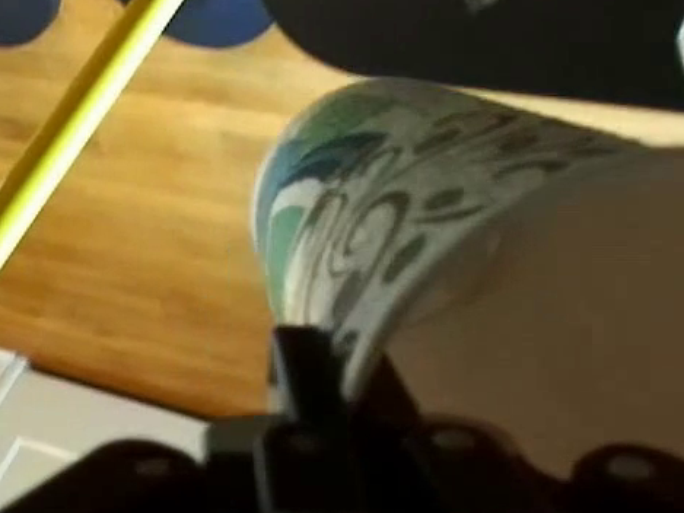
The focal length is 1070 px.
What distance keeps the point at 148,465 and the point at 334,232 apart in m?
0.075

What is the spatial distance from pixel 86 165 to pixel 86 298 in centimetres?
52.1

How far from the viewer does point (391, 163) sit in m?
0.187

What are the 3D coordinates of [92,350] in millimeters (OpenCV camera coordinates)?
(-695, 263, 2924)

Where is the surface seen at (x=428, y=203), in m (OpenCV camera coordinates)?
(0.012, -0.008, 0.165)

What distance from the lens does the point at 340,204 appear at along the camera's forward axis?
188mm

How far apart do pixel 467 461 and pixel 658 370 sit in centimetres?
9.7

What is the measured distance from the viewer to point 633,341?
220mm

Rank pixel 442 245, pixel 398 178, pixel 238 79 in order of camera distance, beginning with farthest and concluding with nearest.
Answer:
1. pixel 238 79
2. pixel 398 178
3. pixel 442 245

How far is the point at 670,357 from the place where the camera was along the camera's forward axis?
21.5 centimetres

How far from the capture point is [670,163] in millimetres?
163

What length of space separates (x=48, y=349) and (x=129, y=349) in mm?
306

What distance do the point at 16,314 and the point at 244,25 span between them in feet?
4.626

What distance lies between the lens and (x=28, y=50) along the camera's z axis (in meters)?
2.121

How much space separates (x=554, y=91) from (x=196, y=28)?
1.201 m

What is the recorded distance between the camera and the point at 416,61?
0.803m

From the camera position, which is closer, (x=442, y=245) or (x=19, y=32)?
(x=442, y=245)

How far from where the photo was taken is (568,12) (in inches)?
28.99

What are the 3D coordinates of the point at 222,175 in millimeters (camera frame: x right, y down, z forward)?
(-250, -168, 2219)

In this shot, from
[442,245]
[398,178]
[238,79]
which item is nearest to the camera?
[442,245]

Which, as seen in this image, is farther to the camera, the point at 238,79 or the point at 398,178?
the point at 238,79

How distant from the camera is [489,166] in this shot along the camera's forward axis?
0.548ft

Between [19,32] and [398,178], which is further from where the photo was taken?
[19,32]
